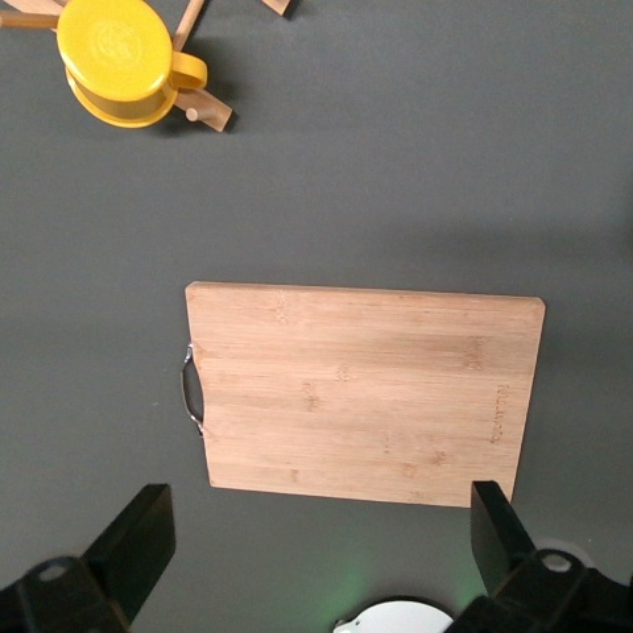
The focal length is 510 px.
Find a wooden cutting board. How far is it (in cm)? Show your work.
Pixel: (350, 394)
Endpoints: (202, 387), (528, 403)
Apparent size = √((528 - 202)² + (403 - 387)²) = 326 px
Actual size ≈ 32.2 cm
Distance = focal length · actual size / apparent size = 510 · 32.2 / 326 = 50.4 cm
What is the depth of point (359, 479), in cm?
54.4
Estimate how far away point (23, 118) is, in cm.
44.1
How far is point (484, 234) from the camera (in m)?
0.445
